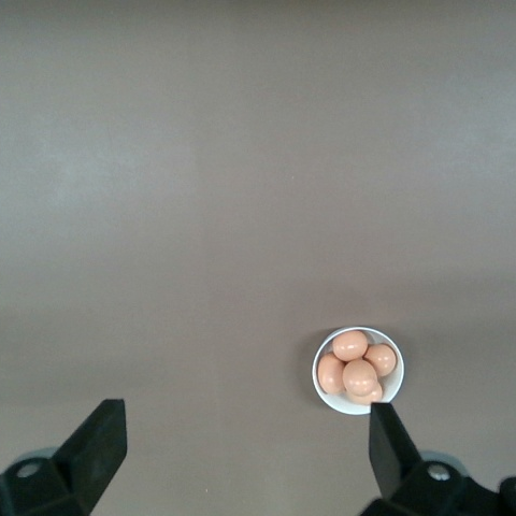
Set the gripper width for the brown egg at (348, 346): how wide is it in millimetres? 45 mm.
So how far away from us is the brown egg at (348, 346) in this picture in millimetres? 525 mm.
What distance is the white bowl at (391, 382) from the camera at in millimetres? 537 mm.
